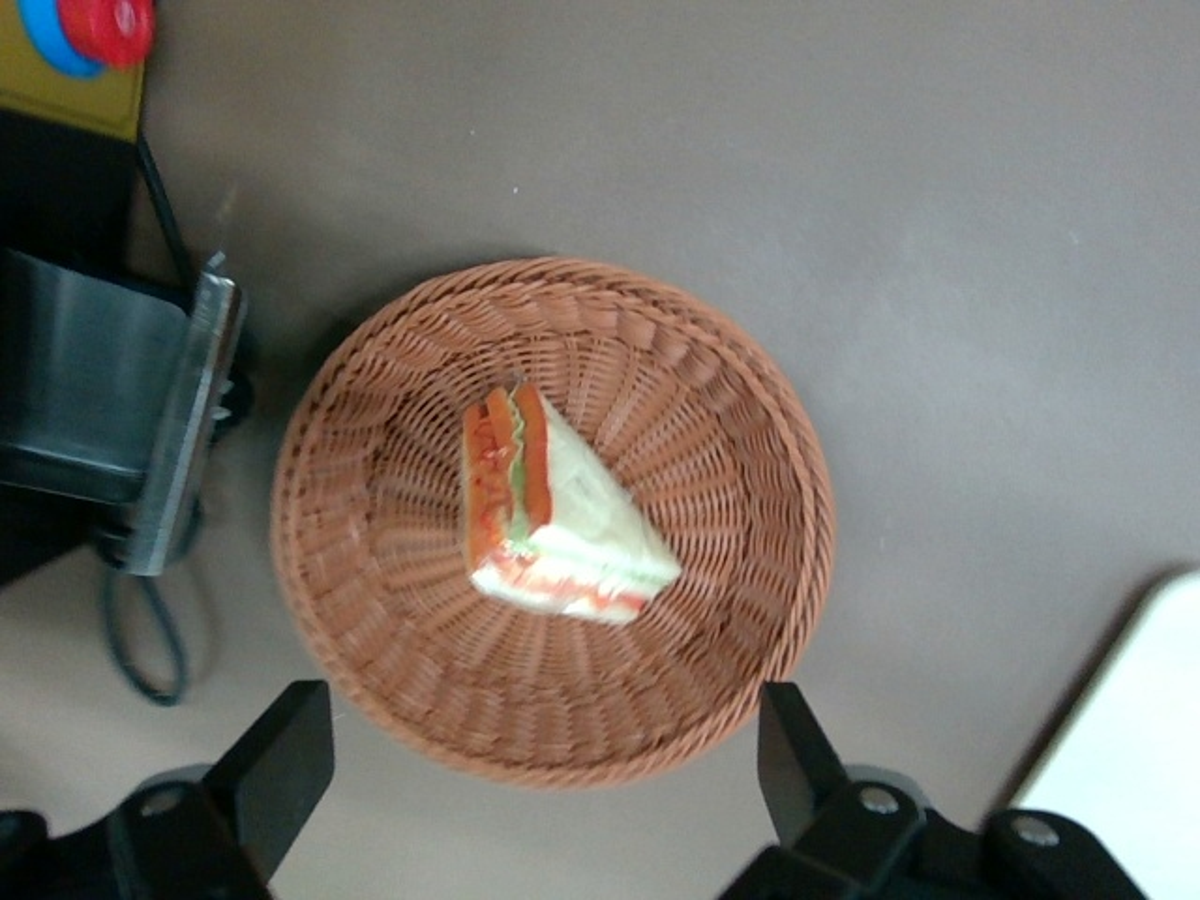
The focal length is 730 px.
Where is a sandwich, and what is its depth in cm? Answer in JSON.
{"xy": [554, 509], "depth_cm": 30.2}
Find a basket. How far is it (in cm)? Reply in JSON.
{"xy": [750, 415], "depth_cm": 37.3}
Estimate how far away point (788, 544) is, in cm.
38.9
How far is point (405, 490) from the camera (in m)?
0.412
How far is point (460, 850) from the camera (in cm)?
49.5
